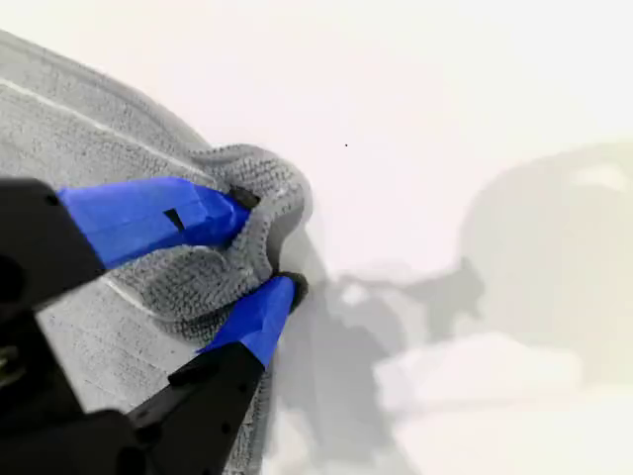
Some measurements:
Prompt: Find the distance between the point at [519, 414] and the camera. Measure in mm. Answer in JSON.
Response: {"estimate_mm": 133}

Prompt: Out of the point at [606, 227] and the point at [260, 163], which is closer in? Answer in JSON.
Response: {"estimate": "point at [606, 227]"}

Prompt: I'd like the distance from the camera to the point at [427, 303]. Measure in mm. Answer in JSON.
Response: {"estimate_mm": 134}

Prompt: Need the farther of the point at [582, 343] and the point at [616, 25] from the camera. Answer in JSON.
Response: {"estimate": "point at [582, 343]"}

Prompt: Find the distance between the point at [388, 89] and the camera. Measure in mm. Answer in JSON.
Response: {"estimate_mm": 118}

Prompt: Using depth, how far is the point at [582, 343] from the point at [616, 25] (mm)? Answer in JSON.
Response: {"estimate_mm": 78}

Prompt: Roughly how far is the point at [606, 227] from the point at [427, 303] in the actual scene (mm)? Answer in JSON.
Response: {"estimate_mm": 50}

